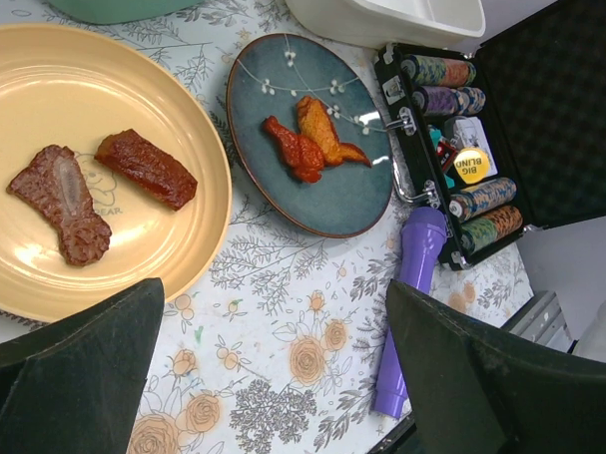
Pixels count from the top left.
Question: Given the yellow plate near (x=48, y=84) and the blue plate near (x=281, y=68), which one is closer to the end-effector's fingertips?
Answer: yellow plate

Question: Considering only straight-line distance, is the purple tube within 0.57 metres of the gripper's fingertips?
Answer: yes

